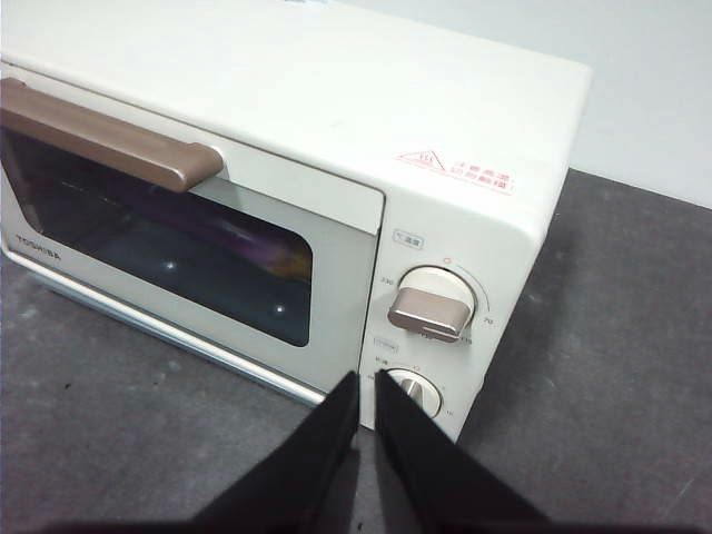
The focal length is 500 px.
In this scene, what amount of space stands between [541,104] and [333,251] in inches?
5.47

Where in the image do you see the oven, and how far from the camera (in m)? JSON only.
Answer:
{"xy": [335, 167], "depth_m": 0.206}

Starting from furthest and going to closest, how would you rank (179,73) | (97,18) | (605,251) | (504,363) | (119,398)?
(605,251) → (504,363) → (119,398) → (97,18) → (179,73)

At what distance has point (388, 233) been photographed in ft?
0.699

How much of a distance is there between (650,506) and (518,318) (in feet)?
0.538

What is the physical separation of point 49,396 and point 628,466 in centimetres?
39.1

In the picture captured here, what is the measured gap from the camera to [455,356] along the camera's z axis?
0.241 meters

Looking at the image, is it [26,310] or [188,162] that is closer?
[188,162]

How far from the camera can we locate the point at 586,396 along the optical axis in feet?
1.253

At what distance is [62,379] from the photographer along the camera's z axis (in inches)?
13.52

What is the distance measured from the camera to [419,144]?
221 mm

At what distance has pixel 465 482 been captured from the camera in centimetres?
7.3

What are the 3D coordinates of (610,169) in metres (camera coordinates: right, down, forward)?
(0.306, -0.120, 0.629)

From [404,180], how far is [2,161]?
26.8 centimetres

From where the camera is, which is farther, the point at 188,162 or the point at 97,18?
the point at 97,18

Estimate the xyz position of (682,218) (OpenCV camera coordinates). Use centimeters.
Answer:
(36.7, -5.4, 58.3)

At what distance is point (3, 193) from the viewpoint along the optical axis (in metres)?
0.335

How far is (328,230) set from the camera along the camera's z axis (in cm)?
22.9
